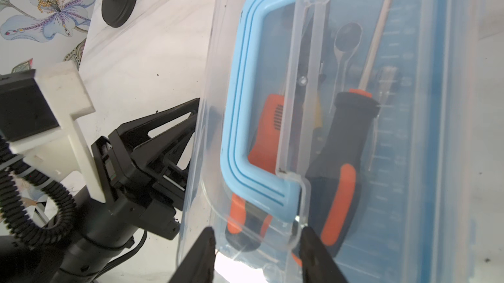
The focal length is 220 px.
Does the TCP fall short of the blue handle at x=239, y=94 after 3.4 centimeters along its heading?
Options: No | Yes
Yes
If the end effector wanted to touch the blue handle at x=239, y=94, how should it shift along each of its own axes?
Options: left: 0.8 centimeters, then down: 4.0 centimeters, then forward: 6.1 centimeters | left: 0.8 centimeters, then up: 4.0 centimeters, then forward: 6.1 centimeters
left: 0.8 centimeters, then up: 4.0 centimeters, then forward: 6.1 centimeters
